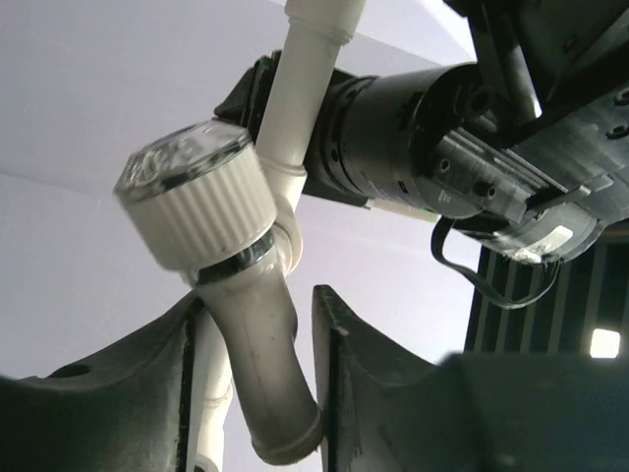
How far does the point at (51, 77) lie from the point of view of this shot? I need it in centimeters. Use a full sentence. The point at (51, 77) is at a depth of 62 cm.
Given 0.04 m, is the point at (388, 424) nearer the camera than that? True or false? false
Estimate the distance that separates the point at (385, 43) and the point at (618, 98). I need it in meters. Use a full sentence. The point at (385, 43) and the point at (618, 98) are 0.74 m apart.
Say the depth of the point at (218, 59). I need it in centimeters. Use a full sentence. The z-distance from the camera to the point at (218, 59) is 72 cm.
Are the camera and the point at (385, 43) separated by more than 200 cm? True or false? false
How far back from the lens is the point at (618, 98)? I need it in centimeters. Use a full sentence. From where the picture was taken, the point at (618, 98) is about 11 cm away.
